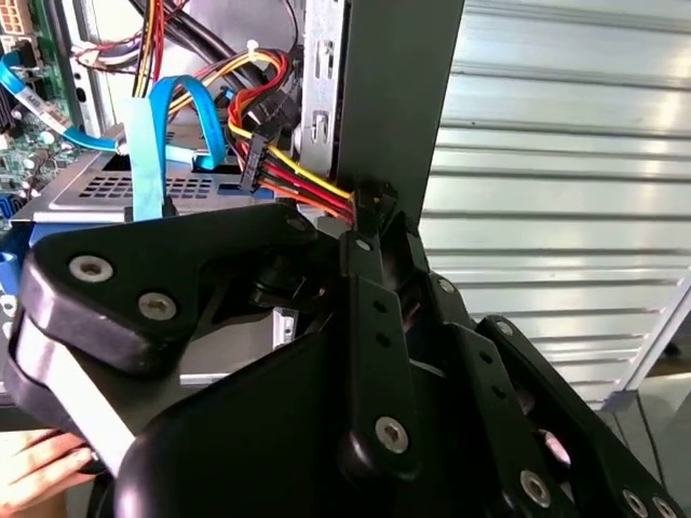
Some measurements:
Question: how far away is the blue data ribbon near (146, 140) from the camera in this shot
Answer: Around 11.5 cm

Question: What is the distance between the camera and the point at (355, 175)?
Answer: Around 15.7 cm

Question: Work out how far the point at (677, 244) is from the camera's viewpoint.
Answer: Around 43.4 cm

